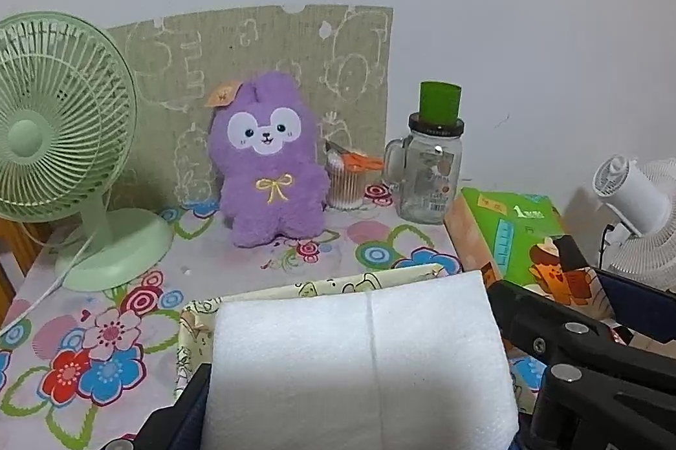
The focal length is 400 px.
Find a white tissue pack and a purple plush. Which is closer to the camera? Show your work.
White tissue pack: pixel (361, 413), depth ≈ 8.5 cm
Purple plush: pixel (264, 136), depth ≈ 45.0 cm
Compare the depths: 8.5 < 45.0
Answer: white tissue pack
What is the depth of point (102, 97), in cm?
28.1
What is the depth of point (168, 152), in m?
0.52
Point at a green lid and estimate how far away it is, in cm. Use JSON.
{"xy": [440, 98], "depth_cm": 43.9}
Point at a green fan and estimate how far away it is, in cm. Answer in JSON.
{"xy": [37, 118], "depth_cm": 24.9}
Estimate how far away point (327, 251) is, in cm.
47.6
